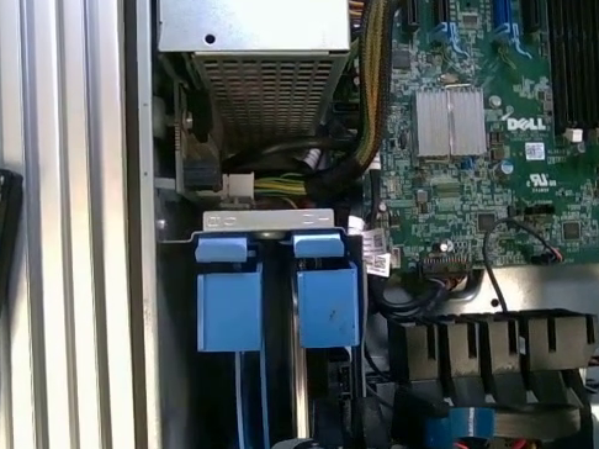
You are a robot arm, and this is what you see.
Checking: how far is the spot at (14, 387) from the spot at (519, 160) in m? 0.355 m
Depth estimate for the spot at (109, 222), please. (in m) 0.318 m
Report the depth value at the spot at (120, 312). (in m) 0.317 m
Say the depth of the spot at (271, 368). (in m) 0.197 m
